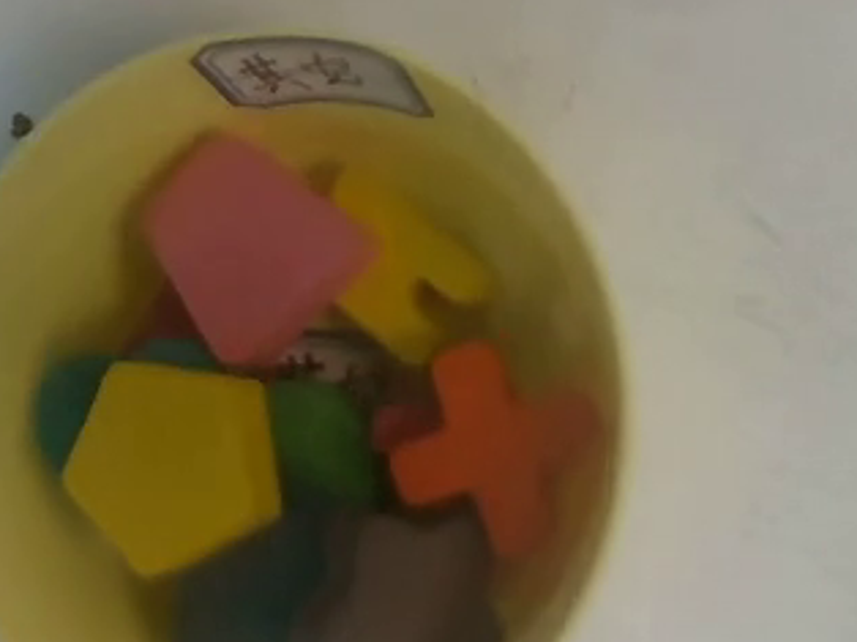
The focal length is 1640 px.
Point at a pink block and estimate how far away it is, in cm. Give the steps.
Position in the image: (249, 249)
Endpoints: (168, 180), (318, 319)
Apparent size = √((318 - 168)² + (319 - 180)²) = 205 px
Actual size ≈ 3.7 cm
Distance from the camera = focal length × actual size / apparent size = 1640 × 3.7 / 205 = 29.6 cm
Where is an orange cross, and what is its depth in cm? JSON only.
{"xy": [478, 446], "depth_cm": 27.0}
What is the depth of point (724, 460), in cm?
28.4
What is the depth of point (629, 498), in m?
0.29
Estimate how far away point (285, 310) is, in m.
0.28
